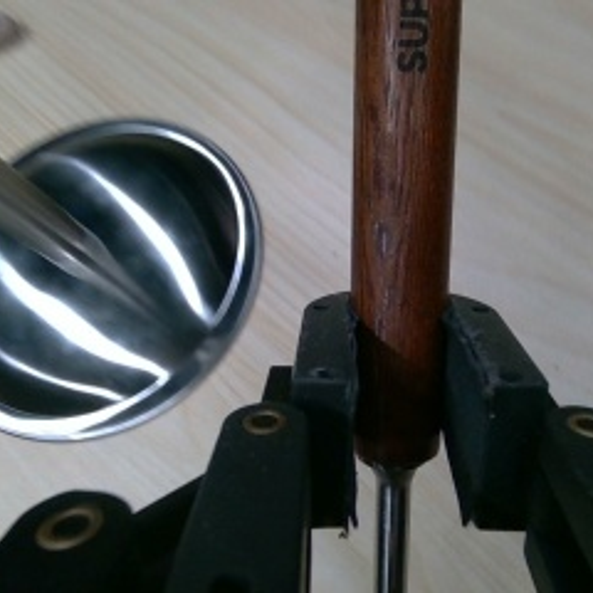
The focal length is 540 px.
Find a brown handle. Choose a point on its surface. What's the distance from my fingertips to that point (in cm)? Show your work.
Where the fingertips would meet: pixel (385, 327), depth ≈ 11.2 cm
Brown handle: pixel (406, 55), depth ≈ 8.0 cm
Ahead = object depth - fingertip depth = 8.0 - 11.2 = -3.2 cm
Right of the fingertips ≈ 0.1 cm
Down from the fingertips ≈ -4.2 cm
Distance = √(ahead² + right² + down²) = √((-3.2)² + 0.1² + (-4.2)²) = 5.3 cm
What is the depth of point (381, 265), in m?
0.087
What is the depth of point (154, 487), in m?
0.197
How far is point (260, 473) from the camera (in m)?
0.060
